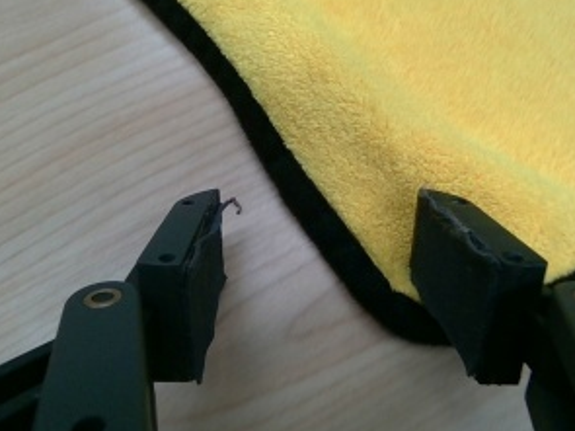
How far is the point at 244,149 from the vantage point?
0.124 metres

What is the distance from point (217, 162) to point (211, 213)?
0.037 m

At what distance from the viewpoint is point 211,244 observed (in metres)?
0.082

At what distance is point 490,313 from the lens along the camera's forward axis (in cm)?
6.8

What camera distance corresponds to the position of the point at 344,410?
0.097m

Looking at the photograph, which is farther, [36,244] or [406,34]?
[406,34]

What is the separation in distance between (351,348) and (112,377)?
65mm

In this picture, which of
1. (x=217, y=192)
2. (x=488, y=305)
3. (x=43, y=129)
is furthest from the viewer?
(x=43, y=129)

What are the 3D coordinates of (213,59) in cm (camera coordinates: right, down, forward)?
(-2.4, -5.1, 13.7)

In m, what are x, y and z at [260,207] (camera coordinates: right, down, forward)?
(-0.008, -0.002, 0.117)

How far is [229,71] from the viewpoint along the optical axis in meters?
0.135

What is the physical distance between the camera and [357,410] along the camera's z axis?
0.098m

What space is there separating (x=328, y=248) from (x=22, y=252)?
81 millimetres

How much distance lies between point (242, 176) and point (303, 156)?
0.018m

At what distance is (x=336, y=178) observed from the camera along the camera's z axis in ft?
0.387

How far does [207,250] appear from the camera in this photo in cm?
8.0

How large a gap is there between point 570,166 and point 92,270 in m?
0.137

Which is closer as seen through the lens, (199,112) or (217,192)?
(217,192)

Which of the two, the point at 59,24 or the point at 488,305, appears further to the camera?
the point at 59,24

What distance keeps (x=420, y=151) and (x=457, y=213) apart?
24 mm

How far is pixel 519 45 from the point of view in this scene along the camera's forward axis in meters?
0.143

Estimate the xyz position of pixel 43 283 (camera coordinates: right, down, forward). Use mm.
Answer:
(-63, 18, 107)

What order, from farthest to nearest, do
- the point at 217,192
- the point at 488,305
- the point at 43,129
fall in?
the point at 43,129, the point at 217,192, the point at 488,305
